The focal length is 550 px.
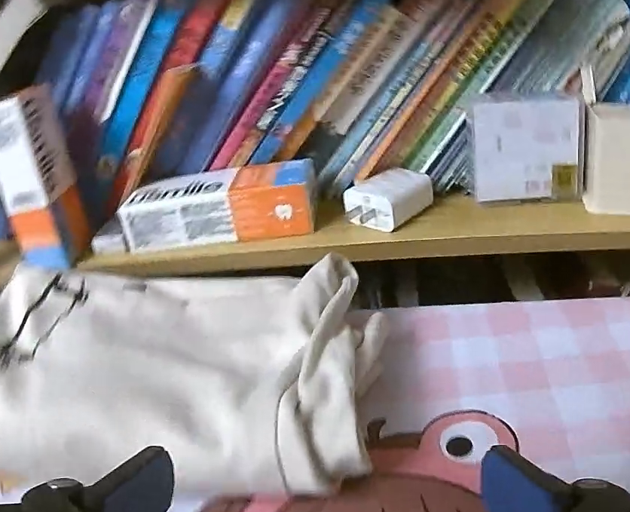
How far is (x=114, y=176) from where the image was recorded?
0.45 meters

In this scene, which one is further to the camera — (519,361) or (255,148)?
(255,148)

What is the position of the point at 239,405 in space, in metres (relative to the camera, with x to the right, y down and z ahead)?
(-0.034, 0.066, 0.244)

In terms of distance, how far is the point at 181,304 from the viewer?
1.189 ft

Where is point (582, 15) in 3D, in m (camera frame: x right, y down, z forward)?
(0.188, -0.177, 0.346)

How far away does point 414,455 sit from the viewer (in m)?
0.26

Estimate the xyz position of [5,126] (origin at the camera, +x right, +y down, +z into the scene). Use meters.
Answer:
(-0.224, -0.100, 0.360)

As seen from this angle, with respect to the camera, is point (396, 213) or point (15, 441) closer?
point (15, 441)

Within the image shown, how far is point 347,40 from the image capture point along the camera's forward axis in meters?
0.37

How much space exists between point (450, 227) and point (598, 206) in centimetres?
11.1

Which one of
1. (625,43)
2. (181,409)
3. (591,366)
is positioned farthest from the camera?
(625,43)

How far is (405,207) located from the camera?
38.2cm

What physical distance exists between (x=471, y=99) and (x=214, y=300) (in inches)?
8.89

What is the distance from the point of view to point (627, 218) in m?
0.35

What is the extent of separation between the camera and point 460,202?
40.7 centimetres

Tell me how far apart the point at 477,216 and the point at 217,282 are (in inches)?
7.35

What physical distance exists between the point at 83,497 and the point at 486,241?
319mm

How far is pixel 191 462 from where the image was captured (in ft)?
0.76

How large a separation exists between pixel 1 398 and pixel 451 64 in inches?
14.11

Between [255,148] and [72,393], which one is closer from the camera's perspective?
[72,393]

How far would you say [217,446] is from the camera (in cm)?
23.0

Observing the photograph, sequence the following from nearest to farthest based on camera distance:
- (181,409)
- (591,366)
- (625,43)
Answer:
(181,409)
(591,366)
(625,43)

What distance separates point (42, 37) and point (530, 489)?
0.47m
